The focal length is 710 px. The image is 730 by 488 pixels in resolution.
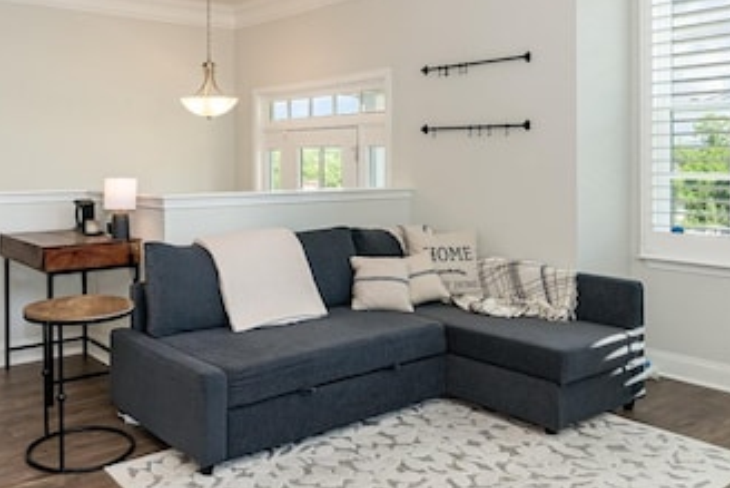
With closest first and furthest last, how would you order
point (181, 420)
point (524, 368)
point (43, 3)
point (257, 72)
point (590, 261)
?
point (181, 420) < point (524, 368) < point (590, 261) < point (43, 3) < point (257, 72)

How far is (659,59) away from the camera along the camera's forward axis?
4.50 m

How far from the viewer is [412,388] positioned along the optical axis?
12.5 ft

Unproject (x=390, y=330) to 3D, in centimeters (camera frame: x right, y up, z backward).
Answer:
(11, -43, -371)

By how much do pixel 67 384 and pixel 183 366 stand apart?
141cm

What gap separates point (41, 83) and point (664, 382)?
193 inches

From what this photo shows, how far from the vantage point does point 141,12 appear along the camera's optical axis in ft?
19.3

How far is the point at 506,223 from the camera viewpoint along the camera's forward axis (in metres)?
4.66

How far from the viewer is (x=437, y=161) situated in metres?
5.00

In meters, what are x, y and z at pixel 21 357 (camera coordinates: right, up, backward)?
(-2.23, -0.74, -4.41)

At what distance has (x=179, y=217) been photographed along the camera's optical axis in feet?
13.0

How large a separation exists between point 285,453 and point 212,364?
55cm

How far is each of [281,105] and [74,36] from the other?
1.91m

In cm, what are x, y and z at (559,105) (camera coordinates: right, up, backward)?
(112, 83, -432)

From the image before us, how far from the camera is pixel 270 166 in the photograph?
6515mm

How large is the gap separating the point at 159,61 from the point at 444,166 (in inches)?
113

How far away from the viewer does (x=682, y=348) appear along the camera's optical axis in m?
4.64

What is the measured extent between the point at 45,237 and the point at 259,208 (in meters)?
1.32

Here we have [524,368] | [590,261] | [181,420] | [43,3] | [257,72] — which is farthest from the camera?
[257,72]

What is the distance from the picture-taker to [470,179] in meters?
4.81

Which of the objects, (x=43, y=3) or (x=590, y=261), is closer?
(x=590, y=261)

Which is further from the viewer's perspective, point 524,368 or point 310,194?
point 310,194

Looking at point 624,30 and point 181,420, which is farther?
point 624,30
